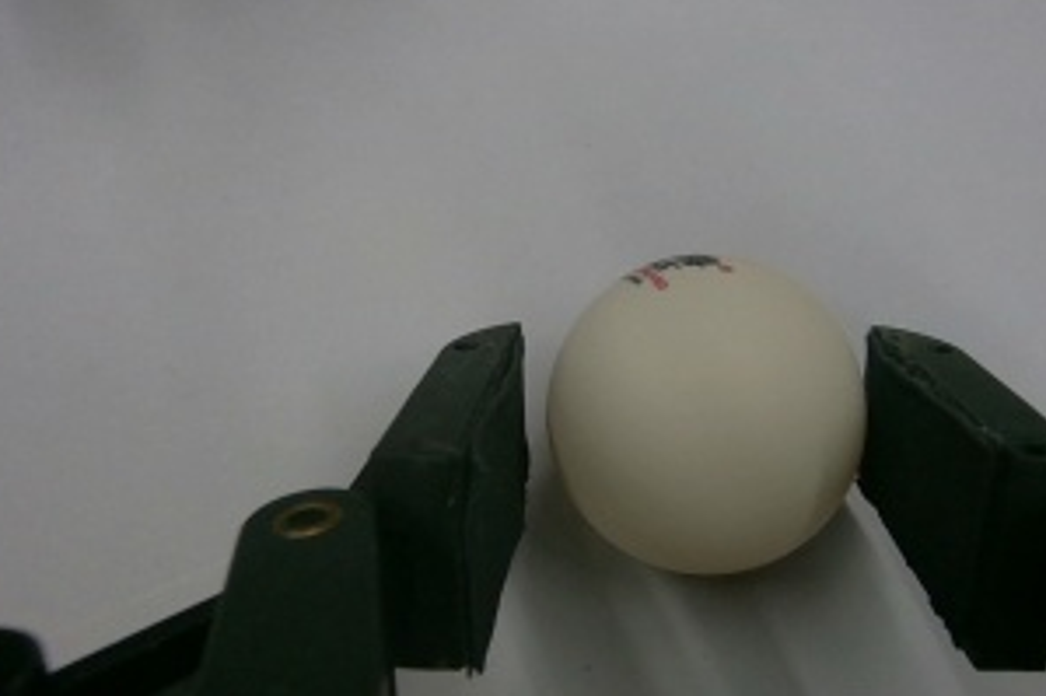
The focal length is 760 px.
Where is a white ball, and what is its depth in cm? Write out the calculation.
Pixel: (708, 389)
Endpoints: (706, 257), (706, 571)
Size in pixels = 571 - 257 = 314 px
True size ≈ 3.3 cm
Depth = focal length * true size / size in pixels = 760 * 3.3 / 314 = 8.0 cm
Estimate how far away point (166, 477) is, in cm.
10.9
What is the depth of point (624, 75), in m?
0.148
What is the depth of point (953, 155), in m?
0.143
